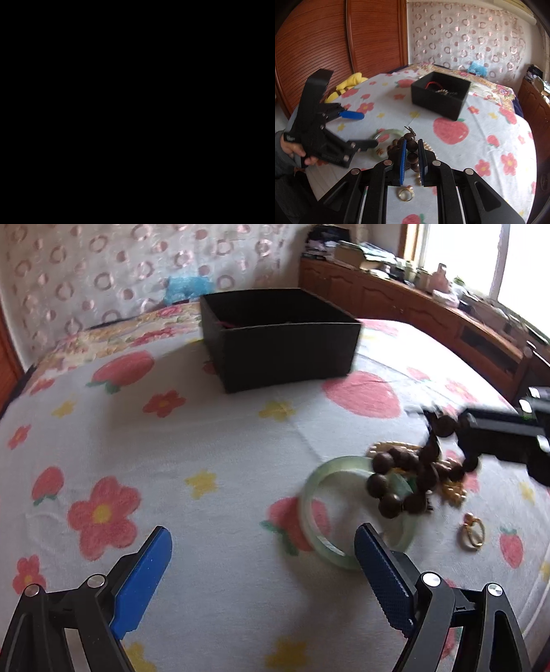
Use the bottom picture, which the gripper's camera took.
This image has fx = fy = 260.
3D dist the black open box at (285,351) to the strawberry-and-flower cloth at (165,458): 5in.
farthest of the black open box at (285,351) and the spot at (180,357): The spot at (180,357).
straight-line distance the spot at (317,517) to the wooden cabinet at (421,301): 57in.
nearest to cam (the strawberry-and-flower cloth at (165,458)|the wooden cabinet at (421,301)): The strawberry-and-flower cloth.
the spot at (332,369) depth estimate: 9in.
